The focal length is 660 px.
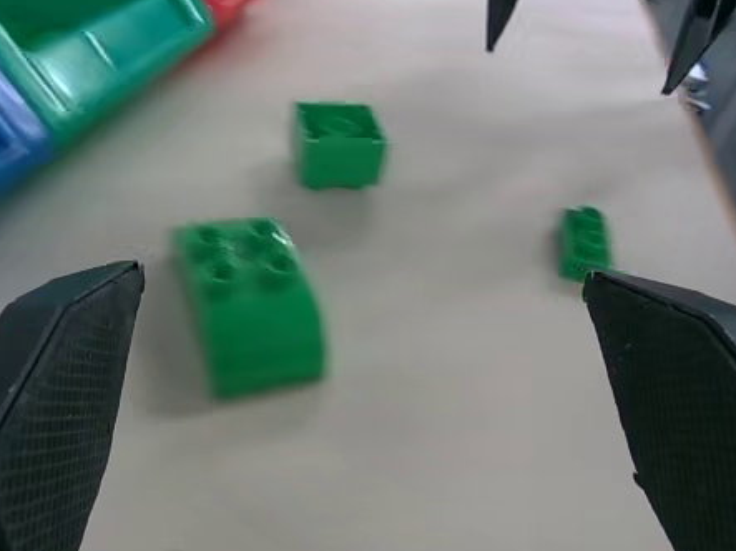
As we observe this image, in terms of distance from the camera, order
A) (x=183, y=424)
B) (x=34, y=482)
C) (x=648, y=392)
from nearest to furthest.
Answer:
(x=34, y=482)
(x=648, y=392)
(x=183, y=424)

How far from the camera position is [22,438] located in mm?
61

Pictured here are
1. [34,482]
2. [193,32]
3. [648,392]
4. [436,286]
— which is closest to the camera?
[34,482]

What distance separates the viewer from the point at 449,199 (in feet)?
0.792

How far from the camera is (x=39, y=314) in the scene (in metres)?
0.072

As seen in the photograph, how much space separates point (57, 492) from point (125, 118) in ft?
0.657

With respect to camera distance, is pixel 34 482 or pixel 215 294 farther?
pixel 215 294

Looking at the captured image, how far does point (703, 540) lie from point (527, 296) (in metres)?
0.132

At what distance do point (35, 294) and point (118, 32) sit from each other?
16.5cm

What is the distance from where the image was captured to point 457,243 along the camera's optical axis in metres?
0.221

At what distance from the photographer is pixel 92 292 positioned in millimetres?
81

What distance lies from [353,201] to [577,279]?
0.079 meters

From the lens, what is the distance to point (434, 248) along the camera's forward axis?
21.7 cm

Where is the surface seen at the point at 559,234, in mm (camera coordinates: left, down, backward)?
(-66, -15, -234)

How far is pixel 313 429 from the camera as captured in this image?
0.154m

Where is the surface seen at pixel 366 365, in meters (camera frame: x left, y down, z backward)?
(0.001, 0.023, -0.171)

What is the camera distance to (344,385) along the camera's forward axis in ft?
0.543

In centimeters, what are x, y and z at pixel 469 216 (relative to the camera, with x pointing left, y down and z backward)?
(-3.5, -2.1, -23.5)

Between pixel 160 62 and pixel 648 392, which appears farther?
pixel 160 62

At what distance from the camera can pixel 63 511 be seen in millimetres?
70

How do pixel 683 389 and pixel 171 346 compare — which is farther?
pixel 171 346
